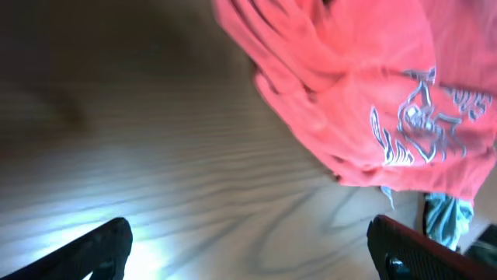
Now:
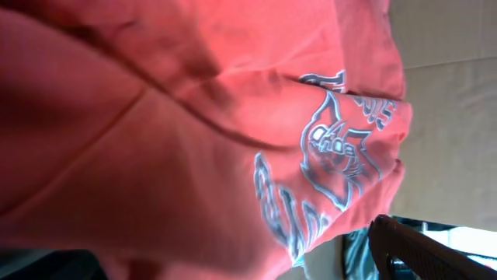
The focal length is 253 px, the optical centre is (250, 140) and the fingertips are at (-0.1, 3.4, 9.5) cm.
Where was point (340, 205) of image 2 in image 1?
[425, 156]
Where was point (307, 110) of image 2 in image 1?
[404, 93]
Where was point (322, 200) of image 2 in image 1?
[410, 146]
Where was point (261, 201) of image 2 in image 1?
[373, 127]
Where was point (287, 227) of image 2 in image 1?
[385, 144]
